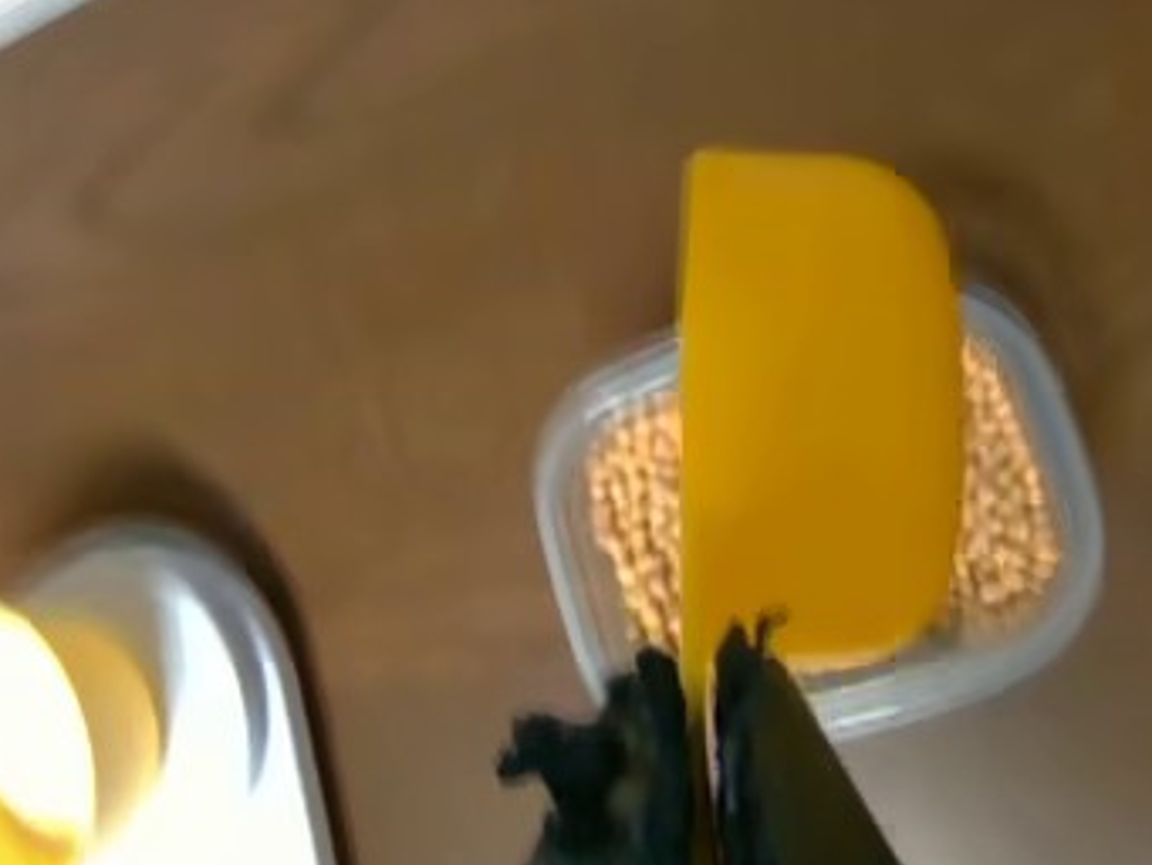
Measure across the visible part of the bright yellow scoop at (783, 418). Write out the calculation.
True size ≈ 2.8 cm
Endpoints: (684, 420), (961, 417)
Apparent size = sqrt((961 - 684)^2 + (420 - 417)^2) = 277 px
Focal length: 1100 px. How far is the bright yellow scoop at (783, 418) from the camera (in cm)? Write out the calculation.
Depth = focal length * true size / apparent size = 1100 * 2.8 / 277 = 11.1 cm
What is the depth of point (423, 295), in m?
0.447
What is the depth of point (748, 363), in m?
0.106
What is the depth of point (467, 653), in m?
0.427
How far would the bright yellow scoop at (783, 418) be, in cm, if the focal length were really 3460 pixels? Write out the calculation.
Depth = focal length * true size / apparent size = 3460 * 2.8 / 277 = 35.0 cm
